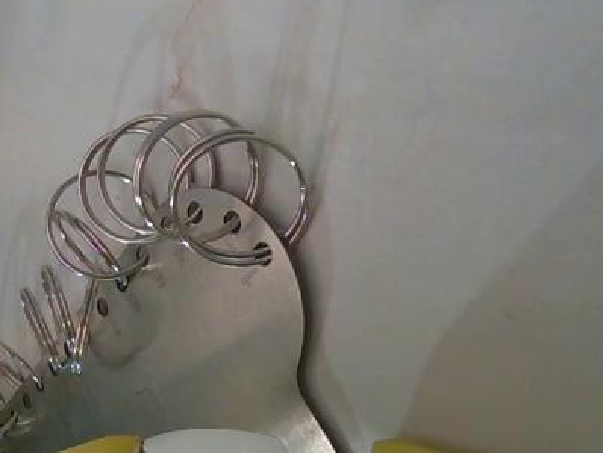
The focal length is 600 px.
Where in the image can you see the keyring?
[223, 331]

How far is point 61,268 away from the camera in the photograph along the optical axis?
14.7 cm

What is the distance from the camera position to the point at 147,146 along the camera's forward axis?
0.117 m

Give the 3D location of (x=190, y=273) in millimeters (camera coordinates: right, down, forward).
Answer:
(-22, 9, 118)

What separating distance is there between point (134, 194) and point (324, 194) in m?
0.045

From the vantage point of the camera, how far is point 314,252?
0.100m

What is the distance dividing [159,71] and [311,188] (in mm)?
44

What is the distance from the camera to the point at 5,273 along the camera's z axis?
0.545 feet

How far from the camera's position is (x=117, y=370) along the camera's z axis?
135mm

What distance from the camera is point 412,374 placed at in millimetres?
90

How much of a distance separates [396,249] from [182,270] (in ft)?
0.158

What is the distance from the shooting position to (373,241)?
93 millimetres

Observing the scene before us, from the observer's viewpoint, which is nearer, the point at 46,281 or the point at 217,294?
the point at 217,294

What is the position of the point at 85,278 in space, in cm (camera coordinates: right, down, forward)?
(-5.2, 1.3, 14.0)

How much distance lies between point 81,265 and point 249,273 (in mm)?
55

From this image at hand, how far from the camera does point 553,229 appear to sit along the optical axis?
0.254ft

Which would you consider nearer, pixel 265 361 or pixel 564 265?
pixel 564 265

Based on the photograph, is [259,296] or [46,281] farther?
[46,281]
